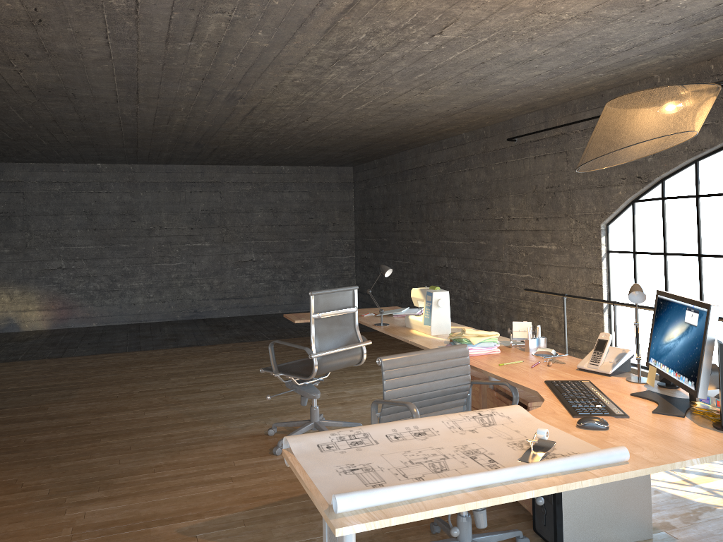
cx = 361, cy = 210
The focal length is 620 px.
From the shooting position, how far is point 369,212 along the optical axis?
35.1ft

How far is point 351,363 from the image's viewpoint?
409 centimetres

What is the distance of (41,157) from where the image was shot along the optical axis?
29.4 ft

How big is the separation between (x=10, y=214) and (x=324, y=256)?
16.6ft

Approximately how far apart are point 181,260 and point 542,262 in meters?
6.42

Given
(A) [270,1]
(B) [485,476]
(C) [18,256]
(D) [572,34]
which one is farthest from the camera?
(C) [18,256]

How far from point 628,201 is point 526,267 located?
60.6 inches

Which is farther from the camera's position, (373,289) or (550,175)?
(373,289)

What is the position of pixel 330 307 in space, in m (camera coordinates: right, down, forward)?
(-0.20, 0.62, 4.00)

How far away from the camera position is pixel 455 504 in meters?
1.49

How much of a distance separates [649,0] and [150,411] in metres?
4.42

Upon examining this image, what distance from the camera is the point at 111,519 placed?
10.0 ft

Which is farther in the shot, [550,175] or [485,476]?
[550,175]

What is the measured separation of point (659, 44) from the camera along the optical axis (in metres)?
3.93

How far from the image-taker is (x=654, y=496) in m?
3.17

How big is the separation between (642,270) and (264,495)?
68.6 feet

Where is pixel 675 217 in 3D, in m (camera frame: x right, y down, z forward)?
(10.89, 0.25, 21.62)

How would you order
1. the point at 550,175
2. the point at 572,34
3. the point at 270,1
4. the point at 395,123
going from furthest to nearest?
the point at 395,123 → the point at 550,175 → the point at 572,34 → the point at 270,1

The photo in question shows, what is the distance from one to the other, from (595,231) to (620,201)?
399mm

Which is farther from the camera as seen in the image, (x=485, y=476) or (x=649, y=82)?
(x=649, y=82)

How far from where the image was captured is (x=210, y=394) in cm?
532

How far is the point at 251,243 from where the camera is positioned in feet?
35.5

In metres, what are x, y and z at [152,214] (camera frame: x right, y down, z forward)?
(-3.44, 0.06, 10.28)
